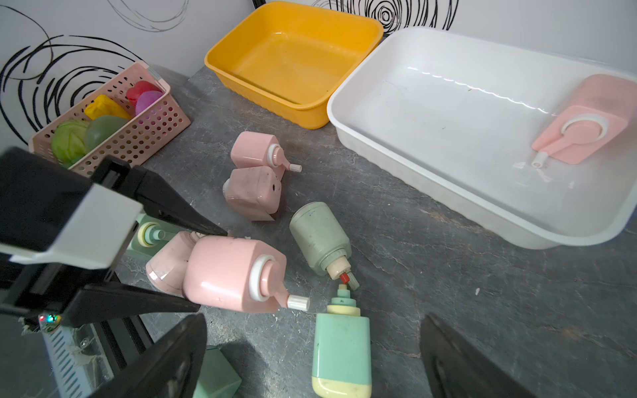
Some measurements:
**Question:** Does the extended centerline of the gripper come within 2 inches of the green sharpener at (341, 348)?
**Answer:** No

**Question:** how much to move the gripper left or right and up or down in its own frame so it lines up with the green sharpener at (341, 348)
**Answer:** Right 26 millimeters, then down 118 millimeters

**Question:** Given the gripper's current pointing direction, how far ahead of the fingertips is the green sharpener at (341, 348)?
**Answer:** 63 millimeters

